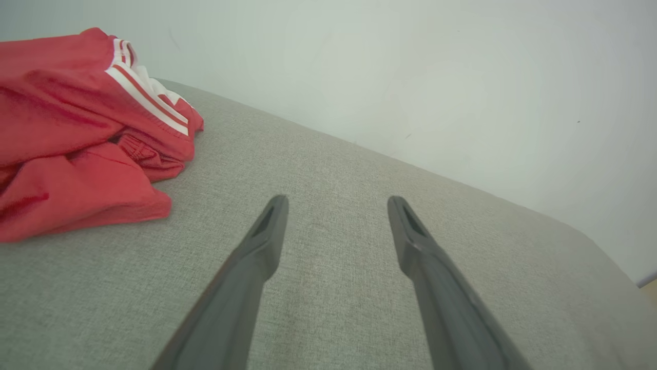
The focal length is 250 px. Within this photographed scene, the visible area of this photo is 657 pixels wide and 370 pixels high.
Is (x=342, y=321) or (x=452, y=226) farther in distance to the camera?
(x=452, y=226)

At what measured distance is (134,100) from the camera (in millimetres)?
193

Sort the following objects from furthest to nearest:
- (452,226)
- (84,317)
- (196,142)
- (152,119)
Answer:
1. (452,226)
2. (196,142)
3. (152,119)
4. (84,317)

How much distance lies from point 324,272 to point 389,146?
0.516m

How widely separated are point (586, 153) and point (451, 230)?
0.654 metres

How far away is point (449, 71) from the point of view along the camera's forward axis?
21.85 inches

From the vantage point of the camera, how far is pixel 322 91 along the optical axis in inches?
23.13

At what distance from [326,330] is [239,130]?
0.919 feet

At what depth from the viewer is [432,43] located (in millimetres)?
525

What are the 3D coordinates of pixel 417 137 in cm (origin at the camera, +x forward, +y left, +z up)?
(64.7, -23.2, 15.0)

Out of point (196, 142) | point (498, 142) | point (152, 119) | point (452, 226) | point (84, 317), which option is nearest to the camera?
point (84, 317)

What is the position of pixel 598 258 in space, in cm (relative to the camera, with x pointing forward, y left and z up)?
(44.3, -51.0, -11.9)

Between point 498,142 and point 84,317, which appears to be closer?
point 84,317

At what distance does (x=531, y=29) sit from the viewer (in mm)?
500

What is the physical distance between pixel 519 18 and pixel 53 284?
31.10 inches

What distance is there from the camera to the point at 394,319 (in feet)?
0.680

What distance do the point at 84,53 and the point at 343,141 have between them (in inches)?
13.74

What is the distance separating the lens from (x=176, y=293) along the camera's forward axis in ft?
0.555

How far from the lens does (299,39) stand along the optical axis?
529 mm

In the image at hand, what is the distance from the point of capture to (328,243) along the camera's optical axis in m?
0.240

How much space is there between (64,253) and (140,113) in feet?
0.387

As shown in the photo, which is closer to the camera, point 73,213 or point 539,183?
point 73,213

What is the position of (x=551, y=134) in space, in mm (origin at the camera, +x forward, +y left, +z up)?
(626, -580, 159)
